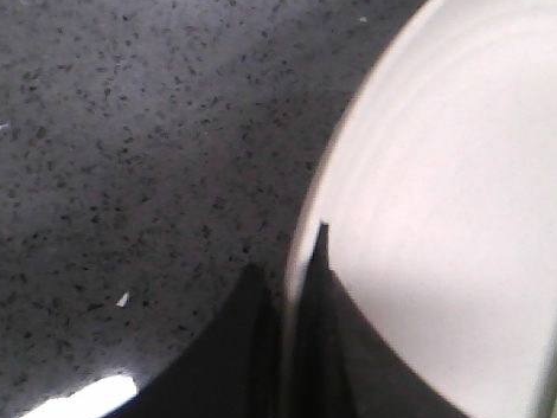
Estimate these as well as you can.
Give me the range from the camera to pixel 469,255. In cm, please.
Approx. 18.0 centimetres.
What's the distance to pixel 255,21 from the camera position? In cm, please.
Approx. 20.9 centimetres.
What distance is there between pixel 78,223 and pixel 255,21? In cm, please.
Approx. 9.4 centimetres.
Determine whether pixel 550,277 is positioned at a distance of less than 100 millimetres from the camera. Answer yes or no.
No.
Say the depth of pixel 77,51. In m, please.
Approx. 0.185 metres.
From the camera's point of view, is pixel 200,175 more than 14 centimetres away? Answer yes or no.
Yes.
